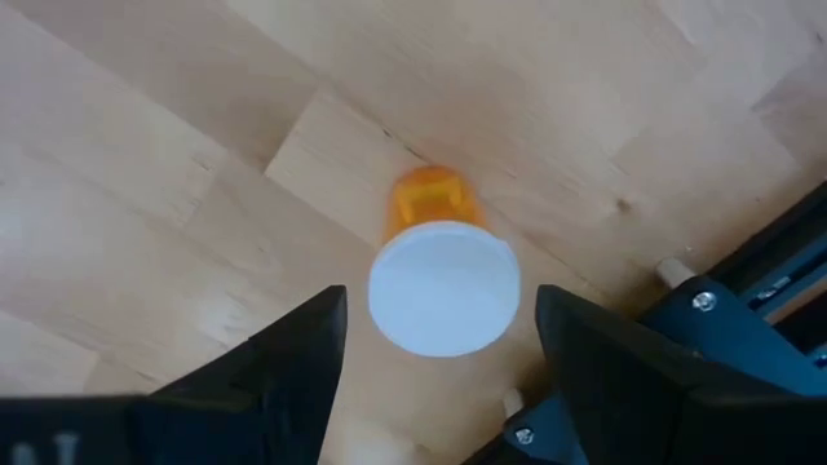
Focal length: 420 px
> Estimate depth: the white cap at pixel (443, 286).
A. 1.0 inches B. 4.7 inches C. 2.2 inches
B.
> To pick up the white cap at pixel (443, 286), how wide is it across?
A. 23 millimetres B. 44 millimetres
B.
